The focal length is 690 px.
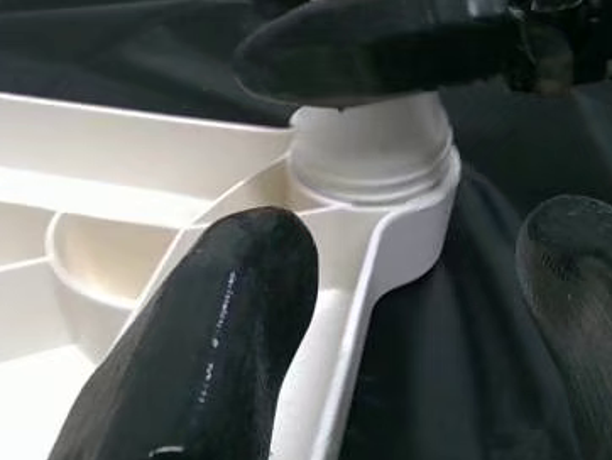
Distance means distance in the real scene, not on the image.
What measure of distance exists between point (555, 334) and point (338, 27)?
93 millimetres

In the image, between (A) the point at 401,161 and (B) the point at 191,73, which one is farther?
(B) the point at 191,73

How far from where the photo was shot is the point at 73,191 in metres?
0.245

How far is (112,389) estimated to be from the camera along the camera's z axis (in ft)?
0.212

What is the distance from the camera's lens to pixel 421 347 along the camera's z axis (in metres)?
0.215

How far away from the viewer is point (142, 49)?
35.8cm

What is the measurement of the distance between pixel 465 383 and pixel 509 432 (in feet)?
0.063

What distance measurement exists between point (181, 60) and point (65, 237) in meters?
0.174

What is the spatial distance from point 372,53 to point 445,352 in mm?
102

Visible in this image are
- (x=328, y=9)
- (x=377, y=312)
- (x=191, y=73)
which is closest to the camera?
(x=328, y=9)

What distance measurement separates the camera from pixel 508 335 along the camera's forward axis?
21.9 cm

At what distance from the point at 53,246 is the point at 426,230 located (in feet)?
0.360

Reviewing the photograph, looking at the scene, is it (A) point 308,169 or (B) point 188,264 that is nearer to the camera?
(B) point 188,264

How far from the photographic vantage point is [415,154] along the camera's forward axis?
20.6 centimetres

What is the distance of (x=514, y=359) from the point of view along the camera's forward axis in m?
0.211

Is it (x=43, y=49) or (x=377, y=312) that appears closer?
(x=377, y=312)

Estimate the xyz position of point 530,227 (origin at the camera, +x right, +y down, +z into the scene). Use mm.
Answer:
(31, 0, 94)

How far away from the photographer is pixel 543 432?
0.191 meters

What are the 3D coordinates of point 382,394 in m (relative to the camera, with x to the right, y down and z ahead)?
(0.022, 0.048, 0.201)

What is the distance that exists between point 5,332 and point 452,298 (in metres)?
0.136

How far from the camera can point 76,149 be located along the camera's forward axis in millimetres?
246

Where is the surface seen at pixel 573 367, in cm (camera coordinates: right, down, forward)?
(3.2, 1.7, 8.2)

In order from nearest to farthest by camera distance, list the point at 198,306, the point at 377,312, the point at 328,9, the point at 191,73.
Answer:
the point at 198,306 → the point at 328,9 → the point at 377,312 → the point at 191,73
